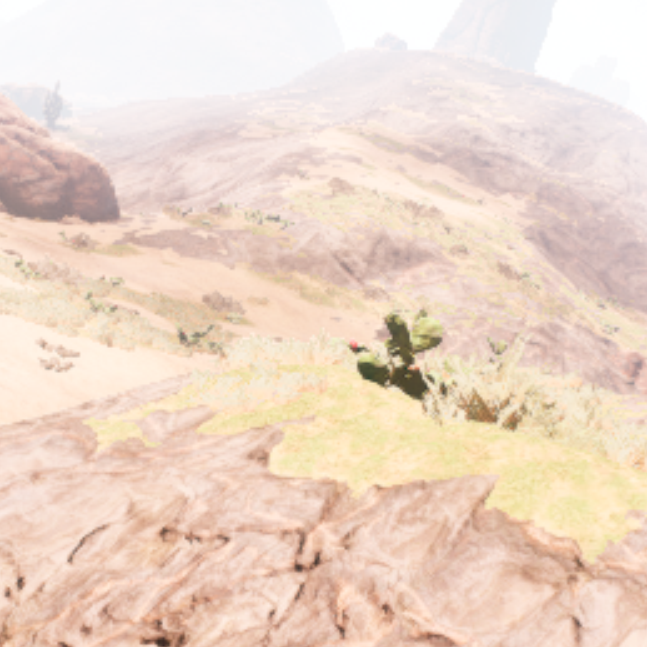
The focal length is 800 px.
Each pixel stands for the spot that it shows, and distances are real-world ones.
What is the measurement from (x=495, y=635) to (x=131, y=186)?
5756 centimetres

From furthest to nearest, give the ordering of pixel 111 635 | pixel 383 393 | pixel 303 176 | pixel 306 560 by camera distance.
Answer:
1. pixel 303 176
2. pixel 383 393
3. pixel 306 560
4. pixel 111 635

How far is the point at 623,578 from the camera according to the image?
8.46 feet

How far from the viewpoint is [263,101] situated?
77.4 m

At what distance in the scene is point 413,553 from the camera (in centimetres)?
277

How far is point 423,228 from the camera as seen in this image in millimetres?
41098

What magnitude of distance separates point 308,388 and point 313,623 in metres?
1.42

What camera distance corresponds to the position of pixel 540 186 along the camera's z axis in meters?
63.0

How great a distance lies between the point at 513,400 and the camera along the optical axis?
3.60 metres

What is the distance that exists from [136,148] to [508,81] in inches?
1556

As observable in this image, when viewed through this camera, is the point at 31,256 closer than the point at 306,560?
No

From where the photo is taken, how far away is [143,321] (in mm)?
19130

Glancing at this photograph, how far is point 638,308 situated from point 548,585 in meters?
56.7

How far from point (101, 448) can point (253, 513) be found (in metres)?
1.01

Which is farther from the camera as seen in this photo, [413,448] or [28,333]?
[28,333]

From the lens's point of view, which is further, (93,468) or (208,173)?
(208,173)

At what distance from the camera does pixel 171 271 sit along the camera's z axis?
95.7ft

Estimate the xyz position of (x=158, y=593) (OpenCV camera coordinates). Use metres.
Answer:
(-0.58, 0.95, 2.70)

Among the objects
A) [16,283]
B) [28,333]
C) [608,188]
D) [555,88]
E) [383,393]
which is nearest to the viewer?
[383,393]

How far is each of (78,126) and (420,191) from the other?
41516mm

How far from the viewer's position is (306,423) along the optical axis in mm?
3558

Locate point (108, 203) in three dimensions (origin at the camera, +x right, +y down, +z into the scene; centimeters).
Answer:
(-948, -519, 3464)

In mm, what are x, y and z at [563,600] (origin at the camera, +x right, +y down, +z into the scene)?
(745, 878, 2543)
